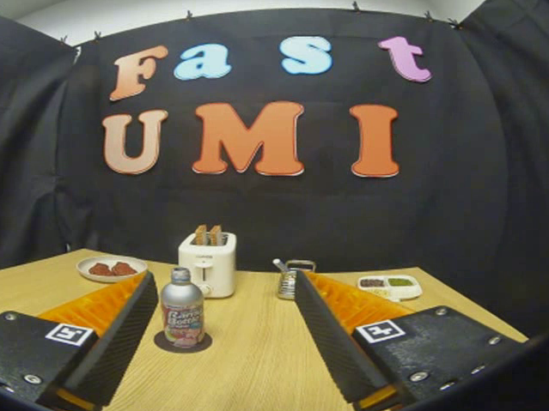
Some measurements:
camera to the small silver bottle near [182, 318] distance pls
37.6 centimeters.

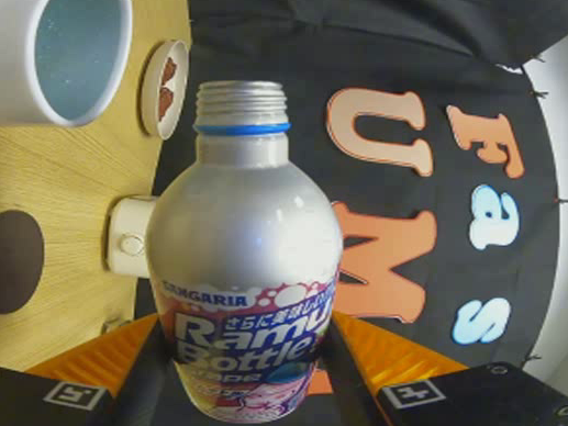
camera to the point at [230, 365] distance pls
11.1 centimeters.

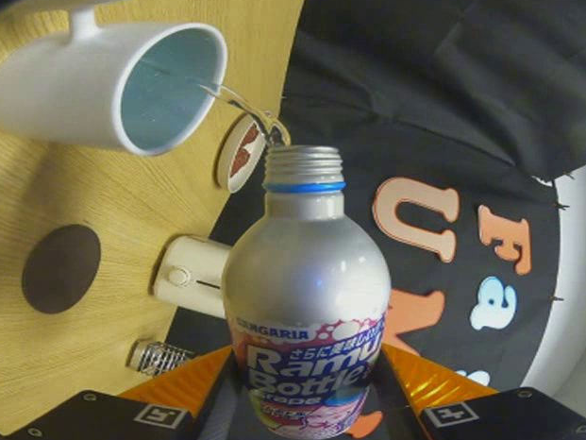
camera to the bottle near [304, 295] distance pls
9.2 centimeters.

